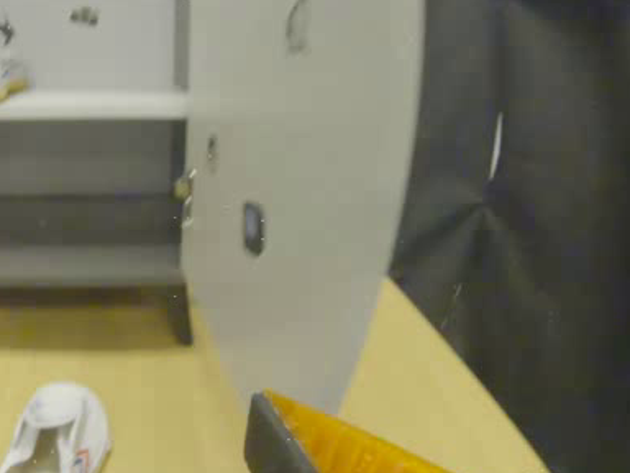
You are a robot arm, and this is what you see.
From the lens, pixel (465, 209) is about 1.36 m away.
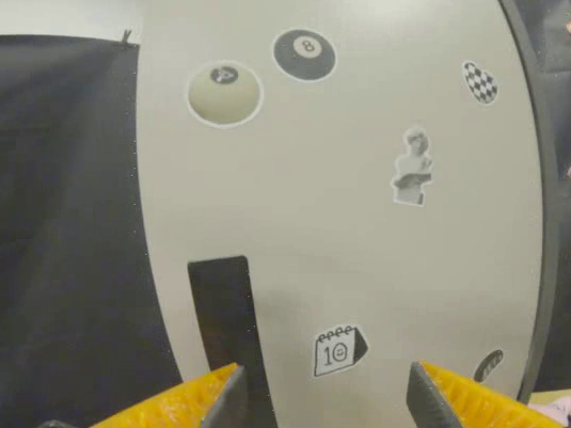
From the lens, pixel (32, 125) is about 0.89 m away.
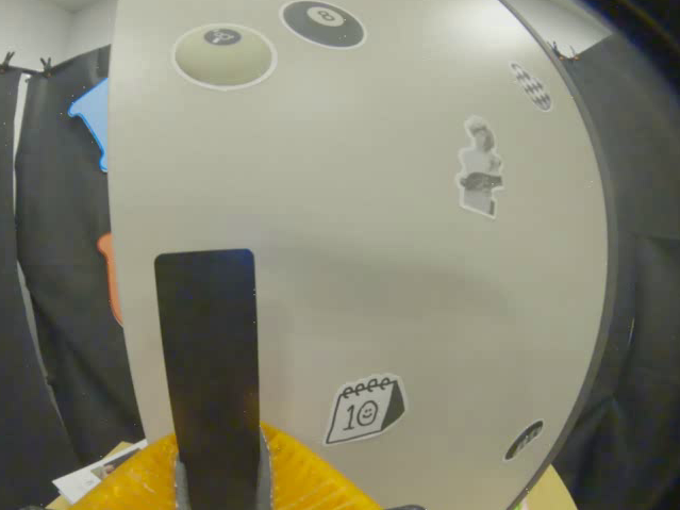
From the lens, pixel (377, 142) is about 0.17 m away.
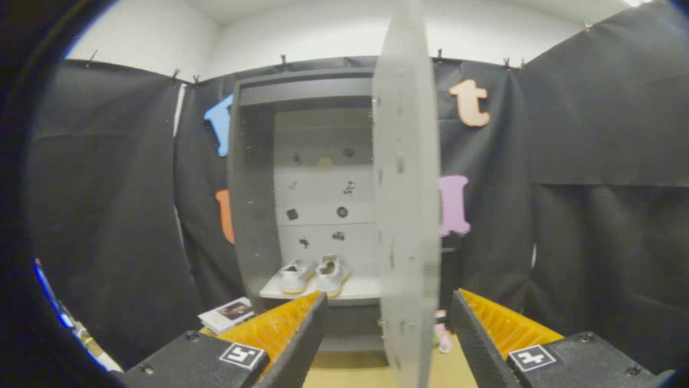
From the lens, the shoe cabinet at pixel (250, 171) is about 0.66 m away.
